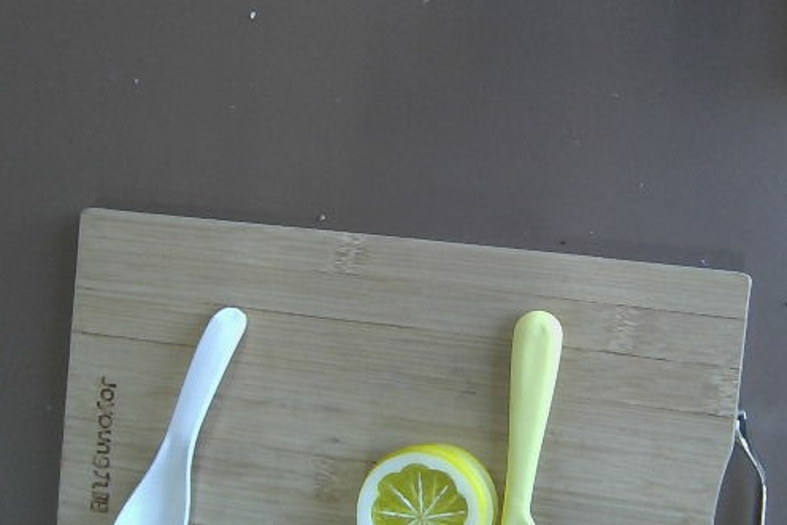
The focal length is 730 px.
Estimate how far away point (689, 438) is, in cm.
33.1
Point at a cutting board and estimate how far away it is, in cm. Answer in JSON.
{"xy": [372, 354], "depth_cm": 35.1}
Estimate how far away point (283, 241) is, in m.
0.357
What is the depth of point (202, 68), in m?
0.380
